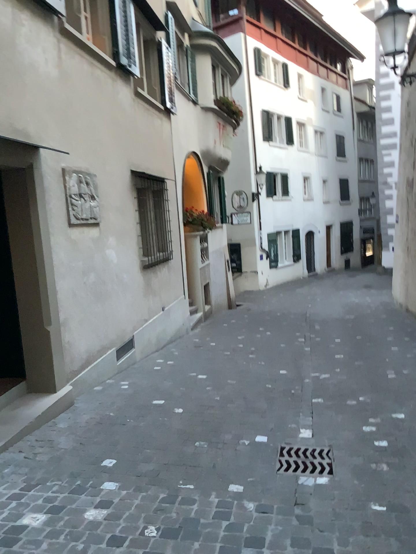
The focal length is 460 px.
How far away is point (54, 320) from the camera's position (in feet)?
14.5

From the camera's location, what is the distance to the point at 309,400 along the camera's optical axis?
4.41m

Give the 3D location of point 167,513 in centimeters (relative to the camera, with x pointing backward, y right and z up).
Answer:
(-244, -21, -129)

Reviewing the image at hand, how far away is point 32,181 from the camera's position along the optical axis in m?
4.18

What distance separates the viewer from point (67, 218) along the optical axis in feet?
15.7

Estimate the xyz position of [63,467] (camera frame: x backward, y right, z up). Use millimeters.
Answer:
(-3061, -963, -1314)

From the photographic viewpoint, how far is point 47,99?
4496mm

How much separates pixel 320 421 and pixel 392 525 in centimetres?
159

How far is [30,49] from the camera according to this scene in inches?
168

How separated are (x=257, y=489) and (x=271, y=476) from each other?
0.68 feet

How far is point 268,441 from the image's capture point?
11.5ft

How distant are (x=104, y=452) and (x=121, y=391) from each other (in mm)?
1567

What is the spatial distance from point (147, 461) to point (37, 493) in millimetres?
741

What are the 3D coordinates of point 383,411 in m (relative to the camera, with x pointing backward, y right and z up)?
(-3.95, 1.52, -1.21)

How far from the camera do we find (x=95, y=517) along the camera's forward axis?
2408mm

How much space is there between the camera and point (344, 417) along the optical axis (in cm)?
392

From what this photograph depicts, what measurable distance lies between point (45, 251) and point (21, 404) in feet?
4.66
